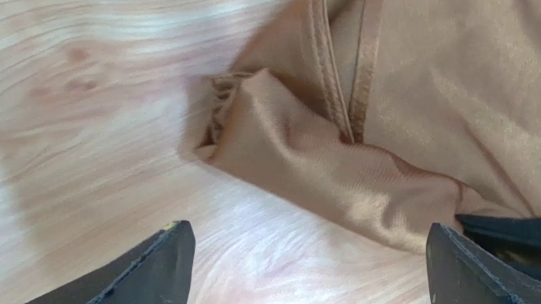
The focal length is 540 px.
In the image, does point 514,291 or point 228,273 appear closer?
point 514,291

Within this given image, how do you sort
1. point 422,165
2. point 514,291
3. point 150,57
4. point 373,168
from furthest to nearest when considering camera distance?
point 422,165
point 373,168
point 150,57
point 514,291

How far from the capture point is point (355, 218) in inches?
8.86

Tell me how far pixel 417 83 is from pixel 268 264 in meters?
0.111

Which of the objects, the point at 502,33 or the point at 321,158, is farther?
the point at 502,33

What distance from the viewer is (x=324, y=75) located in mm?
226

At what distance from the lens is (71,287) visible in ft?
0.327

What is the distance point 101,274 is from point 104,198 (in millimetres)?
101

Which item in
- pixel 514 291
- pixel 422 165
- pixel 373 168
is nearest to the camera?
pixel 514 291

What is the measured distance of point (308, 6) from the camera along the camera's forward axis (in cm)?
22.5

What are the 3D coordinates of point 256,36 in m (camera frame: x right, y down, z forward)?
(-0.005, -0.047, 0.221)

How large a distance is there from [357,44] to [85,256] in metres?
0.143

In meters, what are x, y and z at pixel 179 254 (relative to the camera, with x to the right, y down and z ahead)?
(-0.022, 0.025, 0.134)

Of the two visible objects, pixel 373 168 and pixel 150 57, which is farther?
pixel 373 168

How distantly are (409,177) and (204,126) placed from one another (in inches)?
3.76

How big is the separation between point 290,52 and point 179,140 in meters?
0.058

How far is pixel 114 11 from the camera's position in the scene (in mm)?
200

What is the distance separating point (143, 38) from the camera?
204mm

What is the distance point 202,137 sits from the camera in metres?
0.215

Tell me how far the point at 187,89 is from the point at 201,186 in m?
0.038

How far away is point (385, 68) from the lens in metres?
0.245

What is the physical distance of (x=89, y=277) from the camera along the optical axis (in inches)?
4.12

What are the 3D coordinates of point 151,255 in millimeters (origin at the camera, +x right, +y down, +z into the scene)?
(-25, 22, 115)
